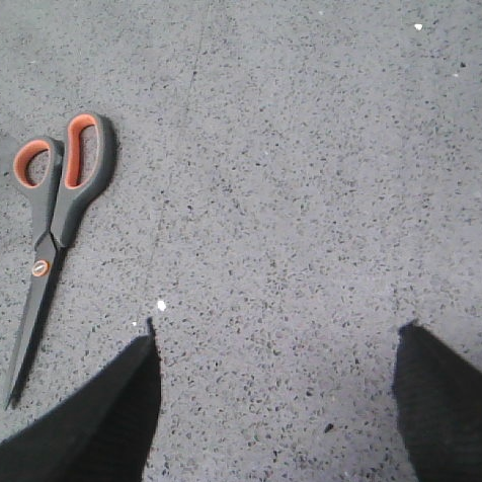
[INFO] the scissors at 61,196 forward offset from the jaw tips along the tool axis: 215 millimetres
[INFO] the scissors at 61,196 lateral offset from the gripper axis: left: 140 millimetres
